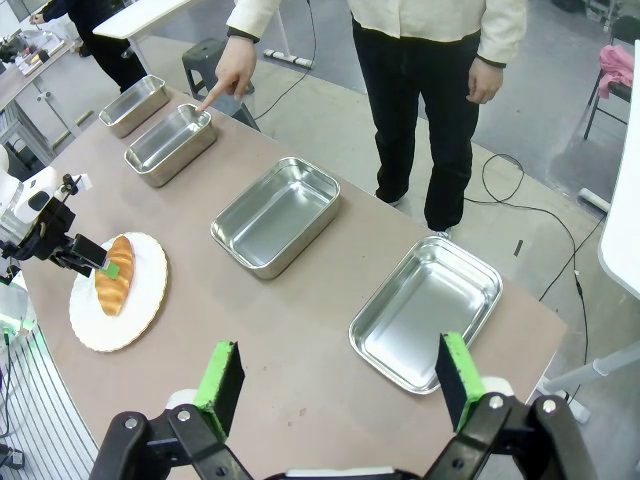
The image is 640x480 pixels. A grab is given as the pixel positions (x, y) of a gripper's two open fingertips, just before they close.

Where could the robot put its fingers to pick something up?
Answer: [[237, 274], [250, 257]]

